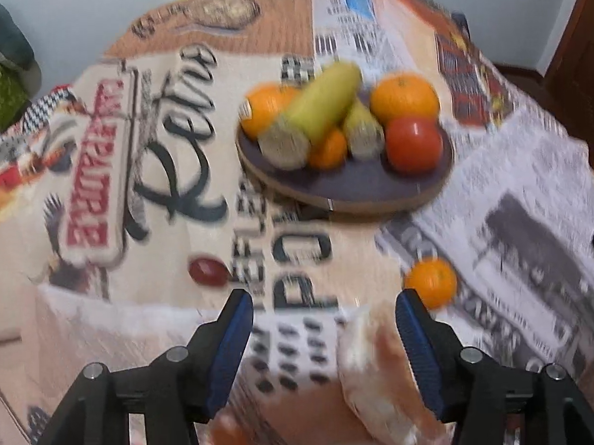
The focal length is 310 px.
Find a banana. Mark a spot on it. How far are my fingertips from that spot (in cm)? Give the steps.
Where the fingertips would meet: pixel (325, 296), depth ≈ 13.1 cm
Banana: pixel (326, 97), depth ≈ 20.1 cm
Ahead = object depth - fingertip depth = 20.1 - 13.1 = 7.0 cm
Right of the fingertips ≈ 0.1 cm
Down from the fingertips ≈ -11.8 cm
Straight-line distance = √(ahead² + right² + down²) = √(7.0² + 0.1² + (-11.8)²) = 13.7 cm
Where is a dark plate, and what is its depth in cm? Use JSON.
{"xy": [368, 187], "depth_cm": 23.2}
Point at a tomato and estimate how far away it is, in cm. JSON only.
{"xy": [414, 142], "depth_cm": 22.0}
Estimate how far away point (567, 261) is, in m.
0.210
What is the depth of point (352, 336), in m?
0.156
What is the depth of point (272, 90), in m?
0.227
